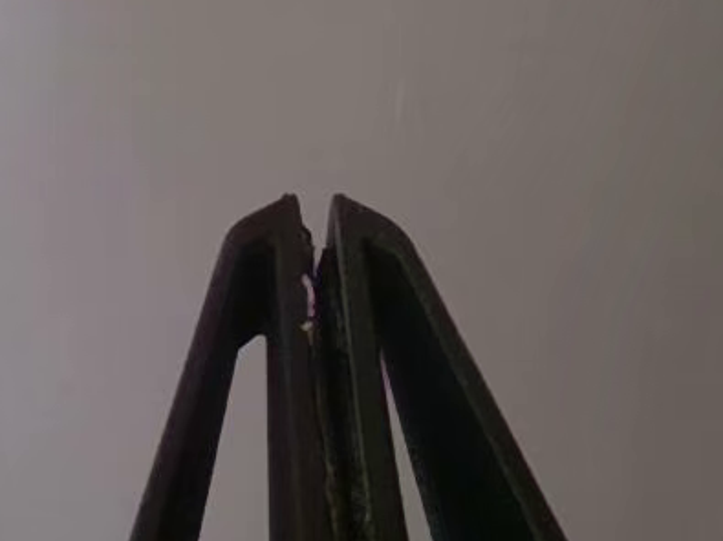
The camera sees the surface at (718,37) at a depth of 58.4cm.
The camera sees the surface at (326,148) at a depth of 61.1cm.
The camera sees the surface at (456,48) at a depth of 58.0cm.
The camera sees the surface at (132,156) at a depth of 60.8cm.
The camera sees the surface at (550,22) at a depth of 57.5cm.
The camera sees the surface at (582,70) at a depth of 59.1cm.
